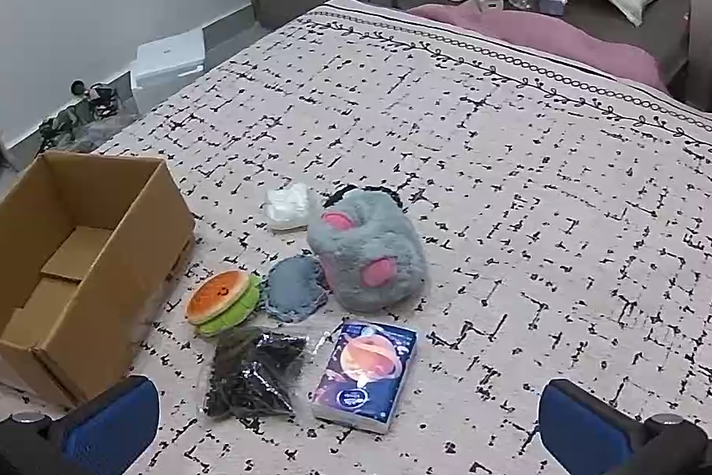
Question: the spot where the grey-and-pink plush located at (369,259) is: what camera-relative move (left/right, up/down, forward/back) gets the open cardboard box located at (60,264) there?
Answer: right 11.3 inches, up 0.4 inches and back 4.8 inches

Question: Is the gripper opening of 1 inch too narrow to fit around the grey-and-pink plush?
Answer: yes

Question: Quick one: in the image, is the grey-and-pink plush right of the burger-shaped toy or left of it?
Answer: right

Question: Compared to the blue tissue pack, does the burger-shaped toy lie to the left or the right in this wrist-camera image?
Answer: left

Question: Up or down: where is the blue tissue pack in the image relative to the grey-and-pink plush?
Answer: down

Question: is the burger-shaped toy down or up from the blue tissue pack in the frame
Answer: up

